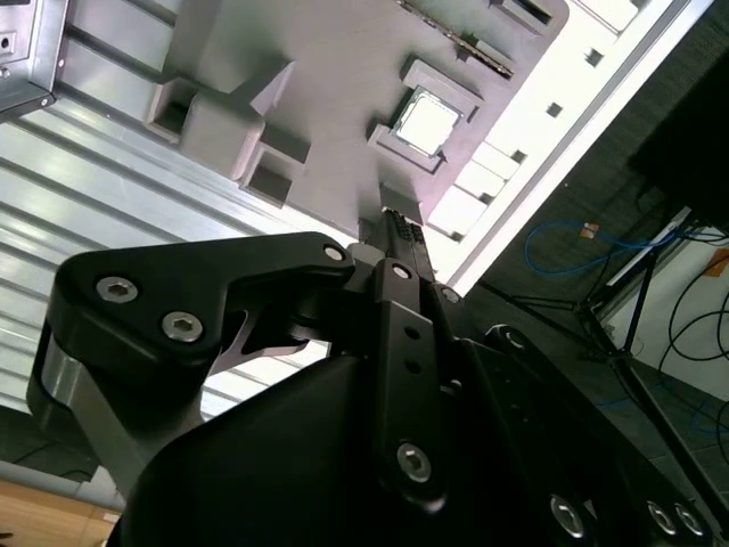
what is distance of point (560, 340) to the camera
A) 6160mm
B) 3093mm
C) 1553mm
C
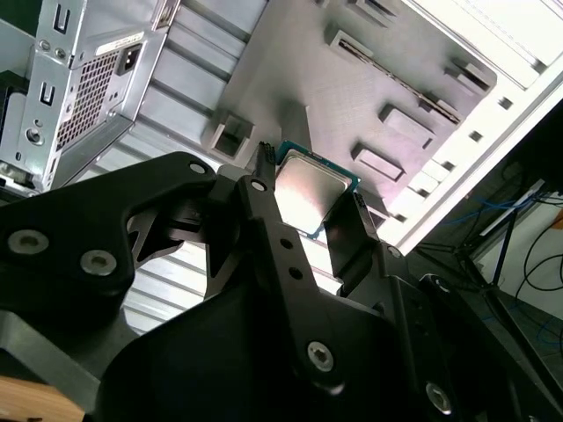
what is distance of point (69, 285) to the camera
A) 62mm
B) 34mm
A
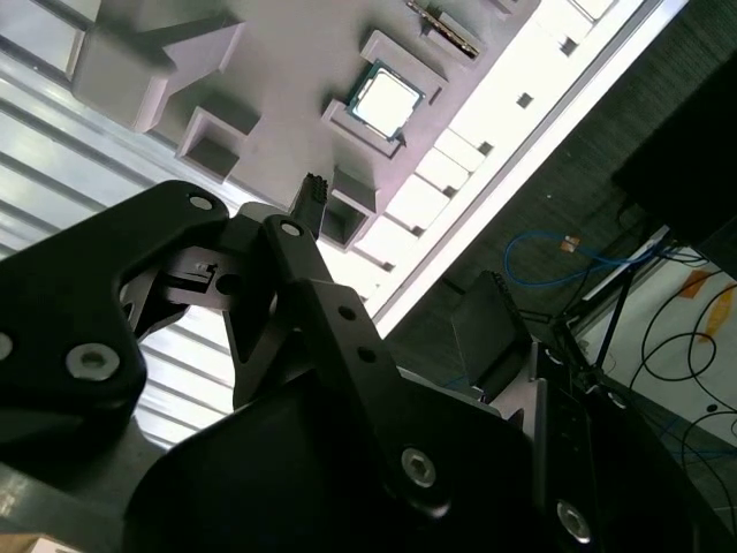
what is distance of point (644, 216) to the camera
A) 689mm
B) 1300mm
B
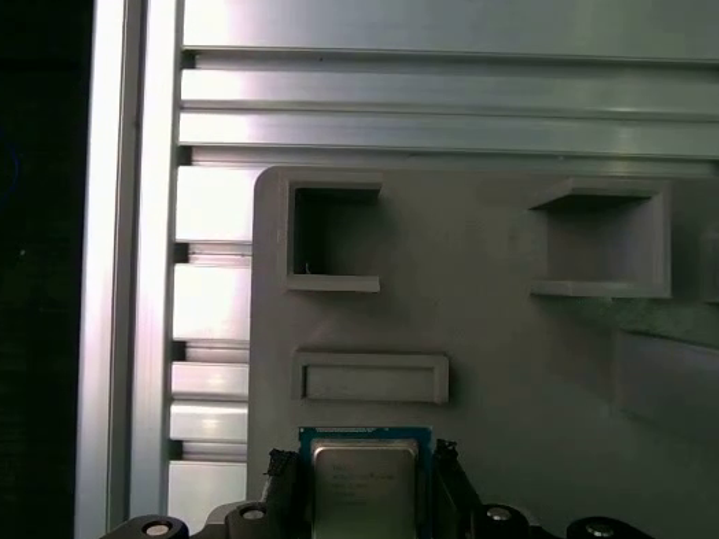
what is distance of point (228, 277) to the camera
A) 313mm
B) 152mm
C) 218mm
C
